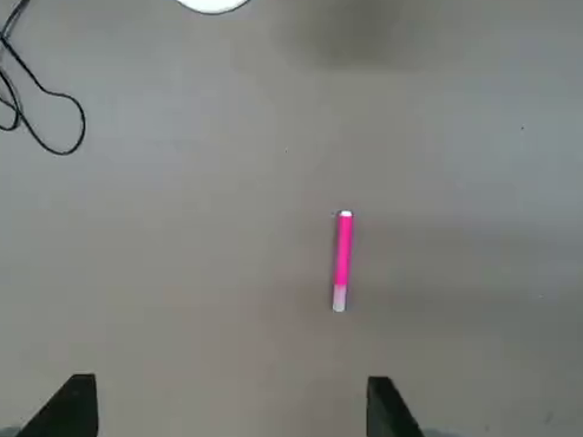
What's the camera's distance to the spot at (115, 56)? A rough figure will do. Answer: 572mm
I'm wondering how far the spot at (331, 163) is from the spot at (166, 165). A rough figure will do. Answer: 212mm
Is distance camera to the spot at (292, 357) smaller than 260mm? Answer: no
